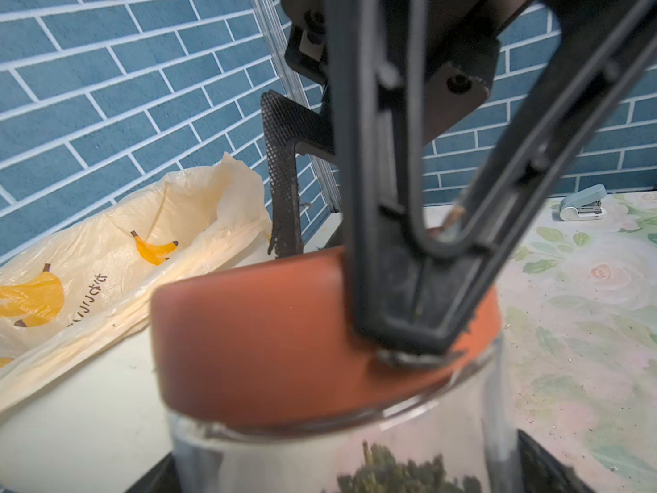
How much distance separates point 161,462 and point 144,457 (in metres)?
0.125

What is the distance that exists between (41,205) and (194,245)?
0.384 m

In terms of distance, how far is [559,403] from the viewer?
0.296 metres

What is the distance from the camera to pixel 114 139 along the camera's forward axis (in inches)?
19.50

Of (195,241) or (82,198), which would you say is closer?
(195,241)

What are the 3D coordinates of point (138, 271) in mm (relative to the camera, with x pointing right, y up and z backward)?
(-207, -27, -351)

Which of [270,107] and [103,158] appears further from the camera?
[103,158]

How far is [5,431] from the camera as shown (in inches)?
5.33

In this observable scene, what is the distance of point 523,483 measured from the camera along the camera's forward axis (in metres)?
0.072

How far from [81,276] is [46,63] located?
0.960ft

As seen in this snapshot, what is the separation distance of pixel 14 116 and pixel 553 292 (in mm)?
736

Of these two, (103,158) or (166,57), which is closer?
(103,158)

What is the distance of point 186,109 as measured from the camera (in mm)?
586

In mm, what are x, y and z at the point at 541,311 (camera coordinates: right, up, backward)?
(298, -85, -388)

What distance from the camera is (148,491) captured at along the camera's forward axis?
6.8cm

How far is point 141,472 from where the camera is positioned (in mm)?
173

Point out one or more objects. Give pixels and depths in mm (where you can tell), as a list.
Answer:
- lid (269, 345)
- glass (260, 470)
- small stapler (581, 204): 481 mm

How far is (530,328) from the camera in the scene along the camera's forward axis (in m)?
0.374
